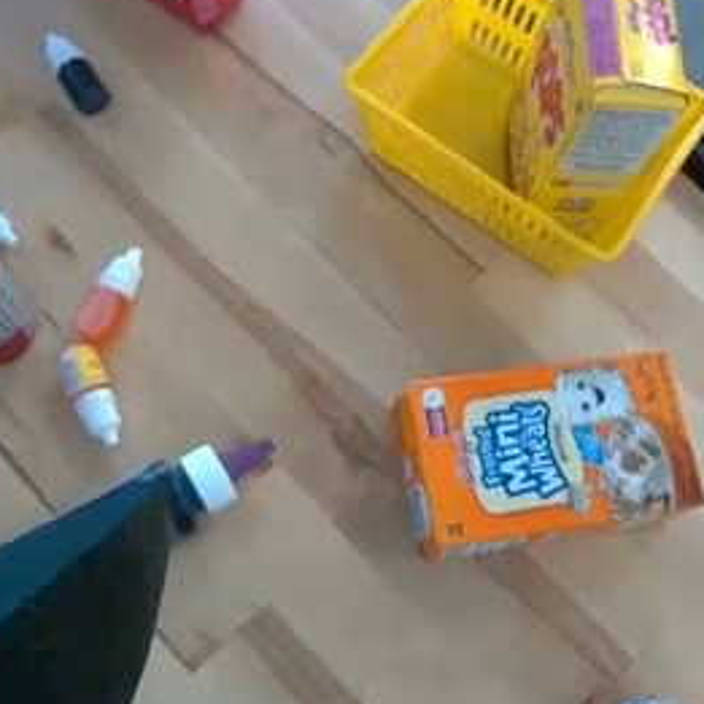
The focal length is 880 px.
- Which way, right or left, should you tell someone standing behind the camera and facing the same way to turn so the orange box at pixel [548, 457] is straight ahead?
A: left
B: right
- B
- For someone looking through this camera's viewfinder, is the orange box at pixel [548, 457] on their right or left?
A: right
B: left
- A
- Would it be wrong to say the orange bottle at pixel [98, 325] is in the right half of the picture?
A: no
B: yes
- B
